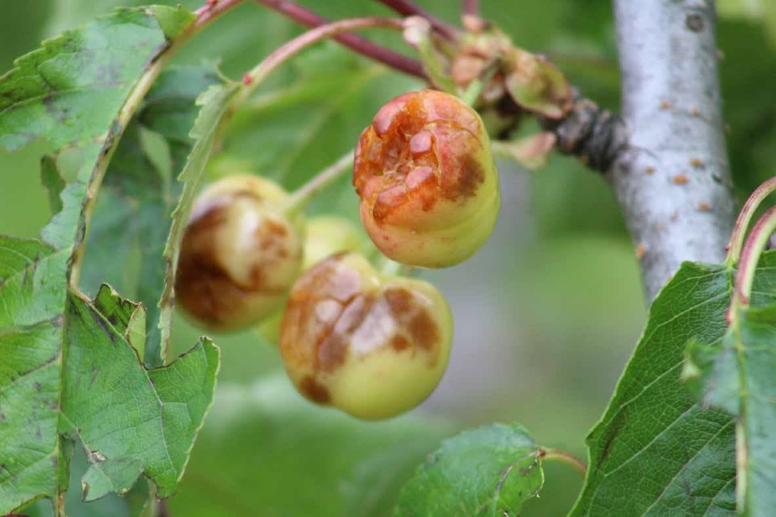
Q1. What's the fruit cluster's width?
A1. about 1.2 inches

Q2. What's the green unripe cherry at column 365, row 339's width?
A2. about 0.6 inches

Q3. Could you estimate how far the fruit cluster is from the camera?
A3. about 5.4 inches

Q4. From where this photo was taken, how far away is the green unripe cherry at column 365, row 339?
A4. about 5.2 inches

